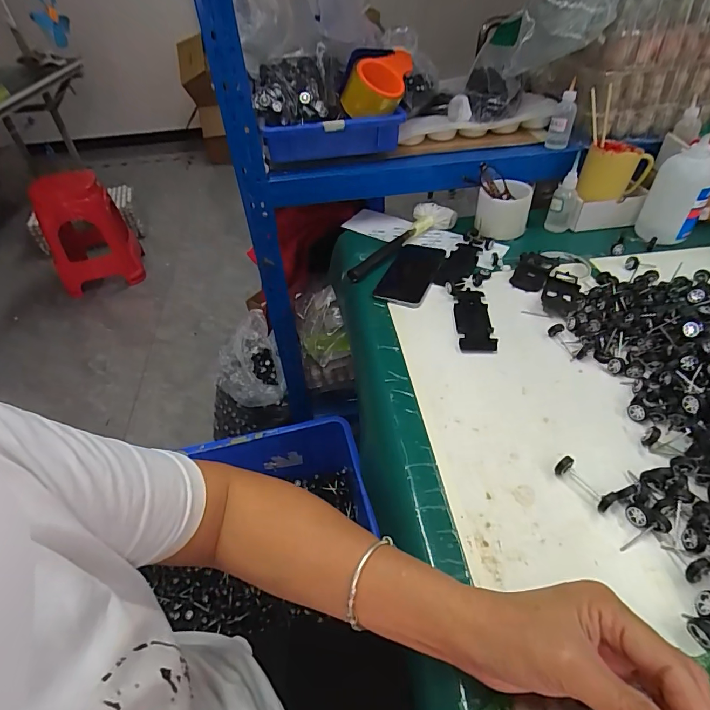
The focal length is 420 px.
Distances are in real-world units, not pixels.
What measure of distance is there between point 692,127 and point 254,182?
763 millimetres

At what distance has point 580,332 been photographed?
0.547 metres

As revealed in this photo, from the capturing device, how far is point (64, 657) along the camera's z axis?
18.5 centimetres

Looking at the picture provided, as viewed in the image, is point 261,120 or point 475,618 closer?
point 475,618

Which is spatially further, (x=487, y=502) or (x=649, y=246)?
(x=649, y=246)

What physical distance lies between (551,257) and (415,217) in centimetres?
25.0

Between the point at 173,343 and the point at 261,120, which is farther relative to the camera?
the point at 173,343

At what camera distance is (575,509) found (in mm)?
387

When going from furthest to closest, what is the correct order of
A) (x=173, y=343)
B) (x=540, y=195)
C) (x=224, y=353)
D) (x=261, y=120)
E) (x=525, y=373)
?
(x=173, y=343)
(x=224, y=353)
(x=540, y=195)
(x=261, y=120)
(x=525, y=373)

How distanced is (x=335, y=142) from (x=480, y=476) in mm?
585

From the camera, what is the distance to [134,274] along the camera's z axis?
2159 millimetres

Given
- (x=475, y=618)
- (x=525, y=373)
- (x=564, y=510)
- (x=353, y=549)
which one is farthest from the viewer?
(x=525, y=373)

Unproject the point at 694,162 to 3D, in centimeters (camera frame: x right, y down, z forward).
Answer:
(51.4, -29.1, 63.8)

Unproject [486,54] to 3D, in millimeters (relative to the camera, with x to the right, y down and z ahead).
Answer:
(244, -556, 779)

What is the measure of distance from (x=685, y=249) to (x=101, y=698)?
0.898 metres

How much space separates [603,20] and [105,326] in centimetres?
200.4

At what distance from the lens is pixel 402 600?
0.904 ft

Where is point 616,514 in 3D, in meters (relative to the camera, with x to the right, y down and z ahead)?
(0.236, 0.143, 0.379)

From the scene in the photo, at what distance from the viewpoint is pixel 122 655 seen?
20.8 centimetres

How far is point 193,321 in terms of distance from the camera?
1.920 meters

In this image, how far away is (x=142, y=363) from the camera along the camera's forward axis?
1670mm

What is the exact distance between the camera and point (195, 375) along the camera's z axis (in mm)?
1601

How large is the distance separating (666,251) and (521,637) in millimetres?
707
